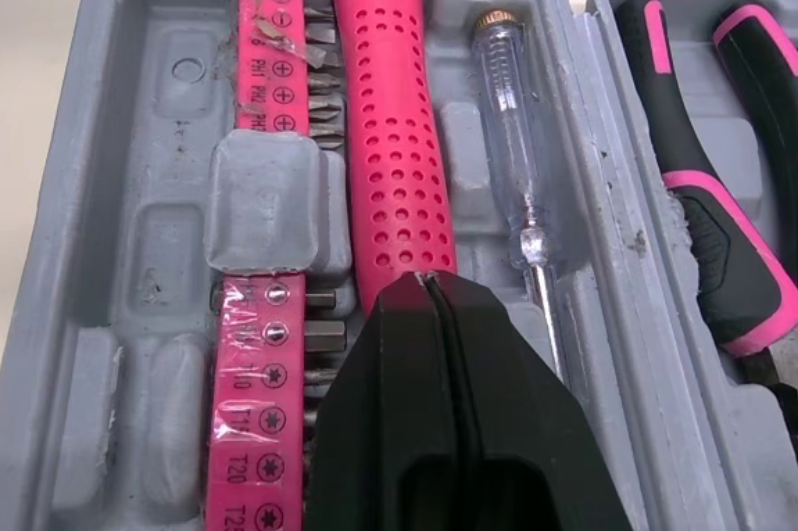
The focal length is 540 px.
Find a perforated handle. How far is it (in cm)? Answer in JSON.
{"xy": [393, 139], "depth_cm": 11.9}
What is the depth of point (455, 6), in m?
0.14
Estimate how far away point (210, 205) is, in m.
0.11
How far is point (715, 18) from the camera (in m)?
0.16
